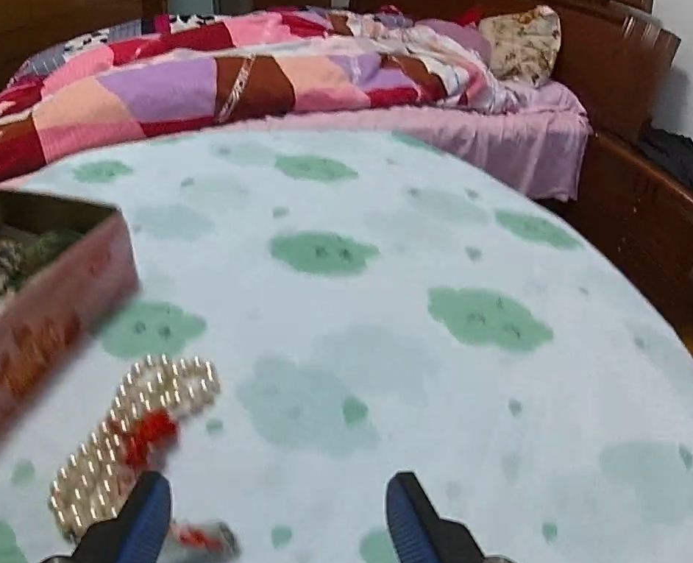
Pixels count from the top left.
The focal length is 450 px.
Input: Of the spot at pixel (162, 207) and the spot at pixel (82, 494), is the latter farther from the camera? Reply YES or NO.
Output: NO
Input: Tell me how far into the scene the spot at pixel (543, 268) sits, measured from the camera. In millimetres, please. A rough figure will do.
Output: around 277 millimeters
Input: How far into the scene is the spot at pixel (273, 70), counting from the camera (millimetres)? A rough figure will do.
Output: around 966 millimeters
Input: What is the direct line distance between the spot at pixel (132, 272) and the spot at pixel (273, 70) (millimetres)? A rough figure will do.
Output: around 877 millimeters
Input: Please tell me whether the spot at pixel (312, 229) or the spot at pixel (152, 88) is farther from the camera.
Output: the spot at pixel (152, 88)
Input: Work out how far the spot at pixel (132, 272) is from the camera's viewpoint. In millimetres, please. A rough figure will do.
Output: around 240 millimeters
